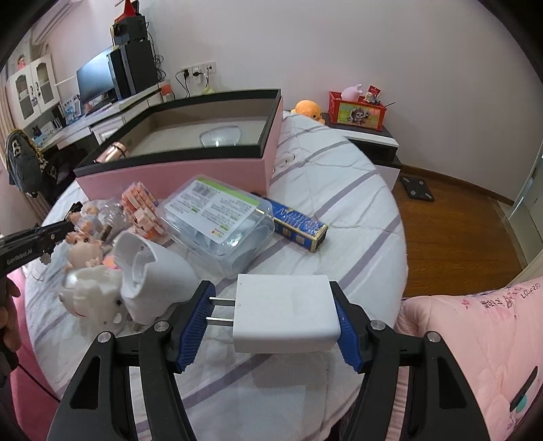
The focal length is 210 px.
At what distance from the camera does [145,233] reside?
0.539 ft

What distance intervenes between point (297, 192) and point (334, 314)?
14.2 cm

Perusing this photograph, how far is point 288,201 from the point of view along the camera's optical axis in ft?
0.652

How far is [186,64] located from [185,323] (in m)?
1.567

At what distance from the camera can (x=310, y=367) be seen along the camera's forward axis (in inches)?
4.19

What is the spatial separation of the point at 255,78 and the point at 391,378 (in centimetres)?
146.1

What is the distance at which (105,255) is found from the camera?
16.7cm

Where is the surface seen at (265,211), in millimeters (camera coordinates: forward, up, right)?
(149, 15, -1)

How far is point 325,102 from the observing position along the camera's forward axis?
114.8 cm

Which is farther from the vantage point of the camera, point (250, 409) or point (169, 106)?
point (169, 106)

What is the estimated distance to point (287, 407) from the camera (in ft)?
0.298

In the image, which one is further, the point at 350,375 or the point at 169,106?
the point at 169,106

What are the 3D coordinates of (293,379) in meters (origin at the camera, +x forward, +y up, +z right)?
(0.102, -0.087, 0.015)

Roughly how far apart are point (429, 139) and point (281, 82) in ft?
3.920

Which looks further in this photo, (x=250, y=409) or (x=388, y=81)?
(x=388, y=81)

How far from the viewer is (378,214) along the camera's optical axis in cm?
18.4

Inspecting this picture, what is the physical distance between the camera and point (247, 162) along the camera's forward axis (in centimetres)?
17.3

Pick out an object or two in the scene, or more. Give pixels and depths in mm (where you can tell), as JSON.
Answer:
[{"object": "nightstand", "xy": [367, 136], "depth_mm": 974}, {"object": "label", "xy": [217, 217], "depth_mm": 148}, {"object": "clear bowl", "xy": [220, 136]}, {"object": "blue carton", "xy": [299, 226], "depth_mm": 163}, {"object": "white plug adapter", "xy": [285, 312], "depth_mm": 92}]
